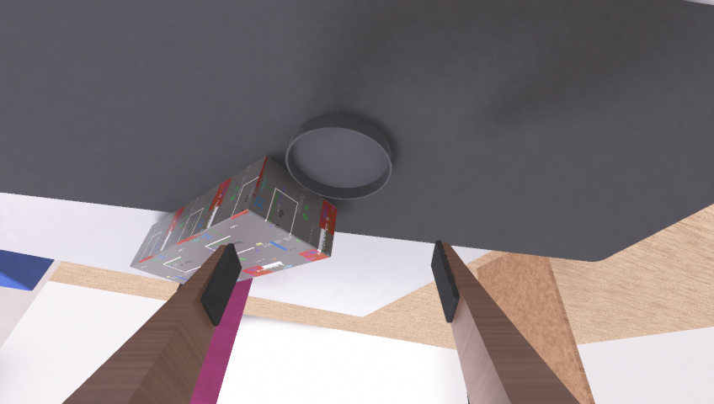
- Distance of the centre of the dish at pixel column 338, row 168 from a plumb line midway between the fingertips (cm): 2.4
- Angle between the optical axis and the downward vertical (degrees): 55
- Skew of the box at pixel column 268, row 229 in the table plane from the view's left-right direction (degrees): 37
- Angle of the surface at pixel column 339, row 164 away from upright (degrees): 90
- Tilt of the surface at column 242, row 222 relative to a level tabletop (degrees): 0
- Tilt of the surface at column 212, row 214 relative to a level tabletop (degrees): 90
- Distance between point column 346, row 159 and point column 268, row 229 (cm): 6.8
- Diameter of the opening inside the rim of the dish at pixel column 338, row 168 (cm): 6.4
